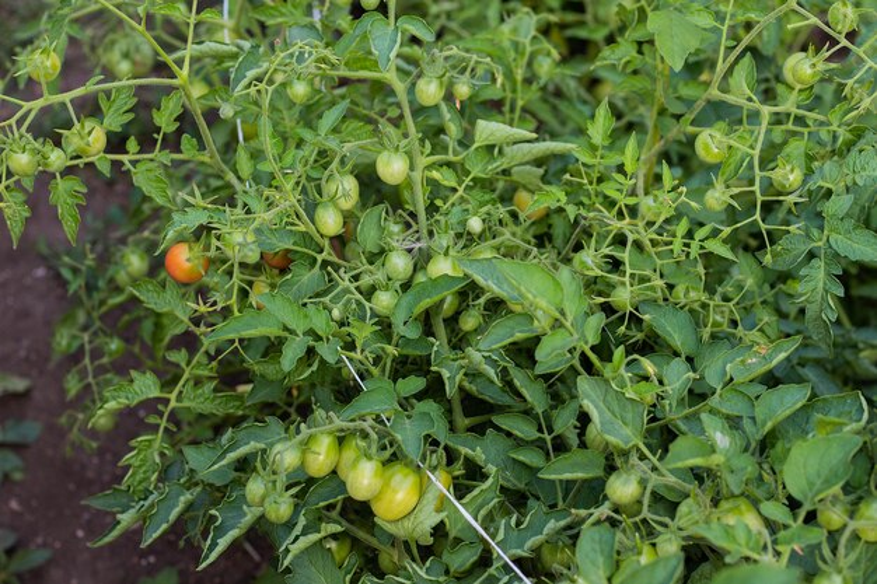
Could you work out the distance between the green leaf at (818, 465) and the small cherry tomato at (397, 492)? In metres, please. Around 0.220 metres, point to point.
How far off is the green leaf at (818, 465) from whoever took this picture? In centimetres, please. I'd say 69.7 centimetres.
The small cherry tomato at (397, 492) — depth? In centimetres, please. It's about 77.6 centimetres away.
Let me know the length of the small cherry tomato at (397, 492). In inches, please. 1.2 inches or so.
